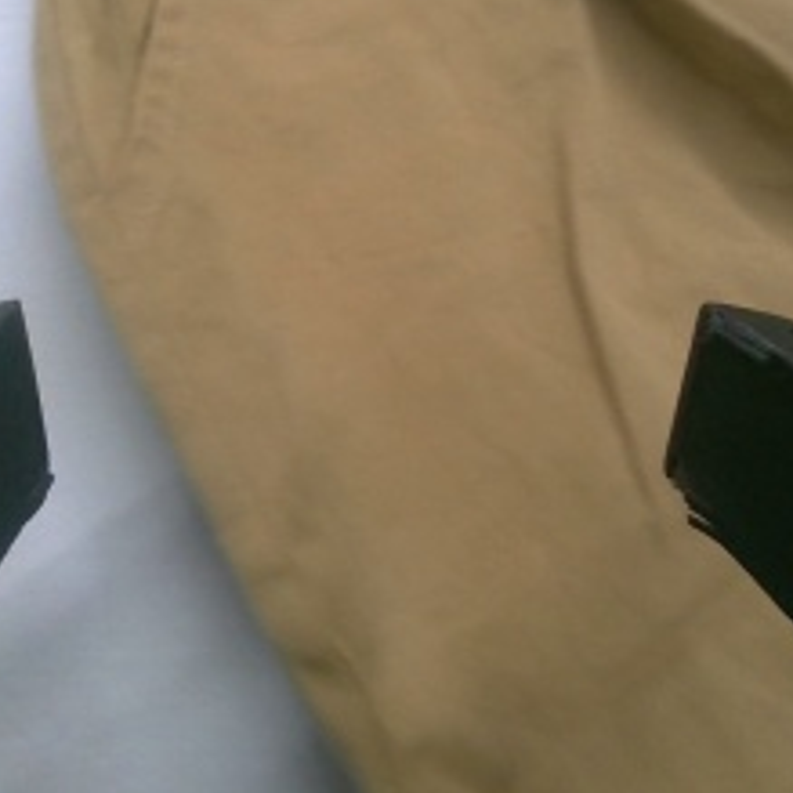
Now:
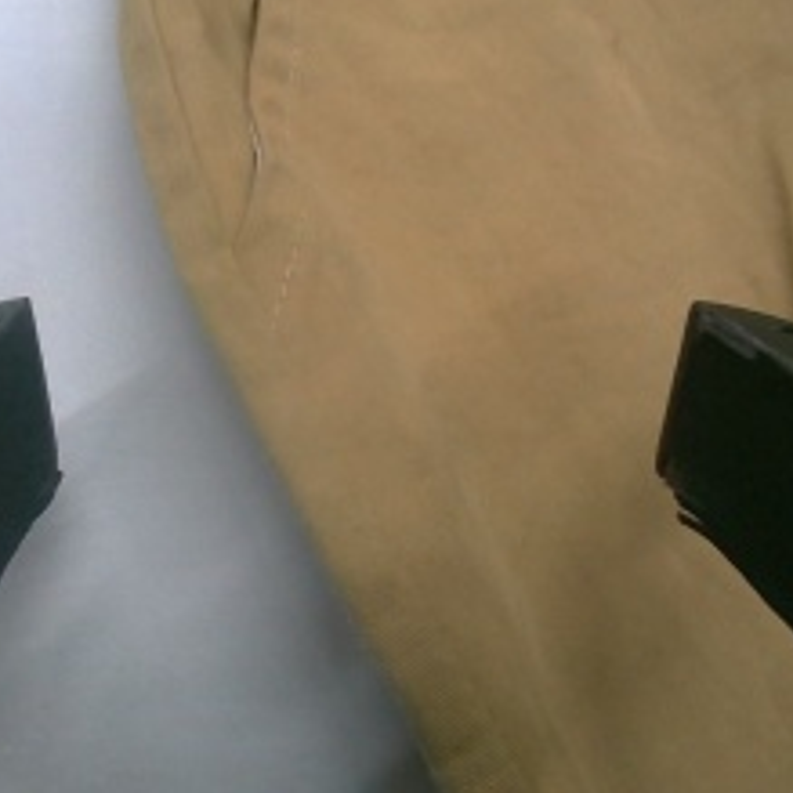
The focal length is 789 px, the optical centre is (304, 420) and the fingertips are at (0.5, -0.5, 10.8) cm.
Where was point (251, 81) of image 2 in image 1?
[139, 83]
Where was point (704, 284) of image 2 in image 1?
[499, 233]
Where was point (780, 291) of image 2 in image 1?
[558, 236]
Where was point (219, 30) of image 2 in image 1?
[113, 47]
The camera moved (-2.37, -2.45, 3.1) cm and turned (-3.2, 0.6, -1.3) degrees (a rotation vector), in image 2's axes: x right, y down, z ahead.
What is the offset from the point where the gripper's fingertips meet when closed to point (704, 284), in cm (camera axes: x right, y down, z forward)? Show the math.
In image 1: (499, 233)
Lens distortion: small
Corrected for the turn = (499, 233) rotated by (3.2, -0.6, 1.3) degrees = (498, 191)
Shift in x = 498 - 704 = -206 px
Pixels from centre = 498 - 304 = 194 px
Depth = (focal length * move right - pixels from centre * move ahead) / shift = (789 * (-2.37) - 194 * 3.1) / (-206) = (-1869.93 - 601.4) / (-206) = -2471.33 / (-206) = 12.0 cm
Right of the camera = (x - centre x) * depth / focal length = (704 - 304) * 12.0 / 789 = 6.1 cm
Down from the camera = (y - centre y) * depth / focal length = (284 - 420) * 12.0 / 789 = -2.1 cm
From the fingertips = (right, down, depth) - fingertips = (6.1, -2.1, 12.0) - (0.5, -0.5, 10.8) = (5.6, -1.6, 1.2) cm
If I closed now, would that point be between the fingertips? no
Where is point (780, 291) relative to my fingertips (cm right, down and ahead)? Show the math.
In image 1: (558, 236)
Lens distortion: small
Corrected for the turn = (558, 236) rotated by (3.2, -0.6, 1.3) degrees = (557, 195)
Shift in x = 557 - 780 = -223 px
Pixels from centre = 557 - 304 = 253 px
Depth = (focal length * move right - pixels from centre * move ahead) / shift = (789 * (-2.37) - 253 * 3.1) / (-223) = (-1869.93 - 784.3) / (-223) = -2654.23 / (-223) = 11.9 cm
Right of the camera = (x - centre x) * depth / focal length = (780 - 304) * 11.9 / 789 = 7.2 cm
Down from the camera = (y - centre y) * depth / focal length = (291 - 420) * 11.9 / 789 = -1.9 cm
From the fingertips = (right, down, depth) - fingertips = (7.2, -1.9, 11.9) - (0.5, -0.5, 10.8) = (6.7, -1.4, 1.1) cm
If I closed now, would that point be between the fingertips? no
